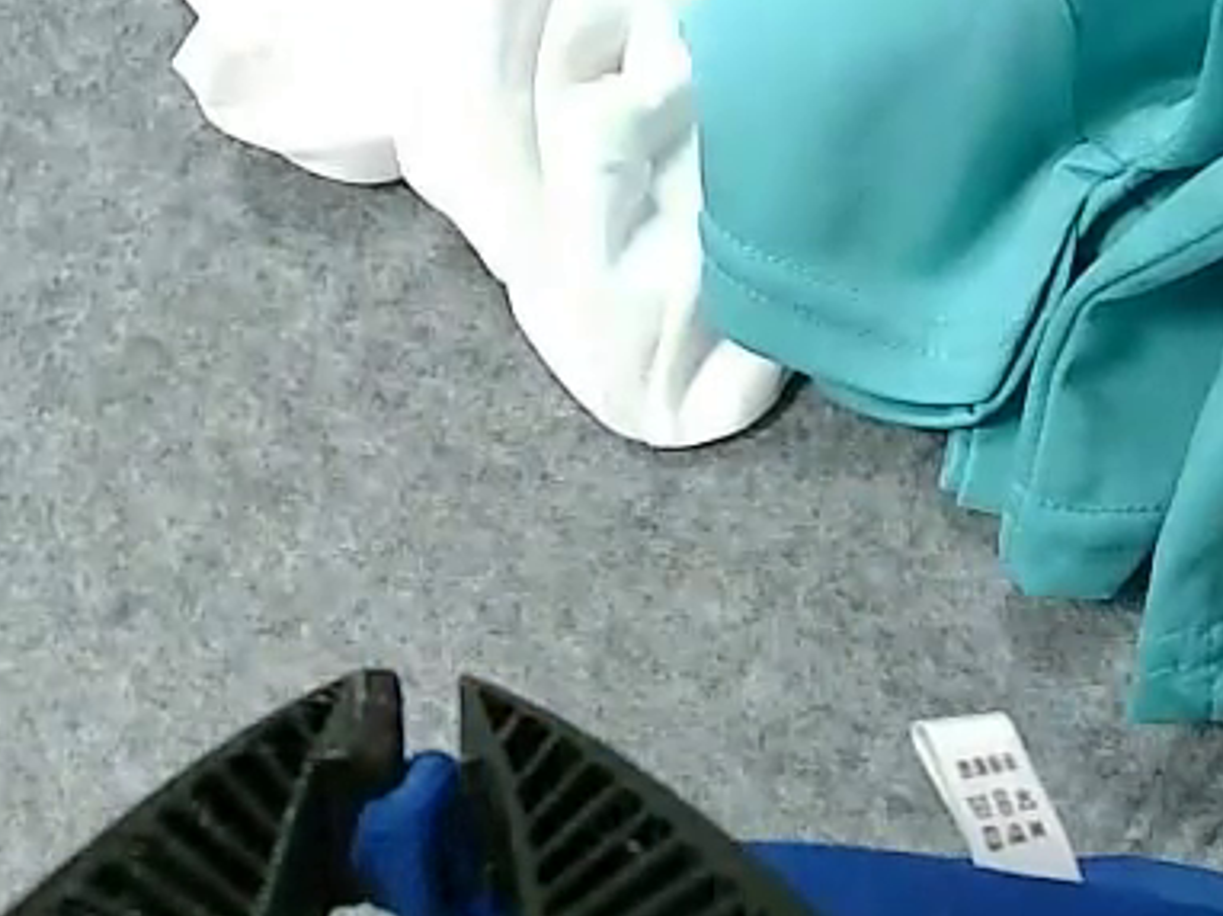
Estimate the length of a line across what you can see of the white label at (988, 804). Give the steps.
Real size ≈ 1.6 cm
Edges: (956, 820), (1039, 780)
Size in the image = √((1039 - 956)² + (820 - 780)²) = 92 px
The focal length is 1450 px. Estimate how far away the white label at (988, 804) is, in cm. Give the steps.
Depth = focal length · real size / size in the image = 1450 · 1.6 / 92 = 25.2 cm
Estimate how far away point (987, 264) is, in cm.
25.7
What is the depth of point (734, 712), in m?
0.27
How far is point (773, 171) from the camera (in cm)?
25.7
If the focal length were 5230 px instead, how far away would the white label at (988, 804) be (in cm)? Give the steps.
Depth = focal length · real size / size in the image = 5230 · 1.6 / 92 = 91.0 cm
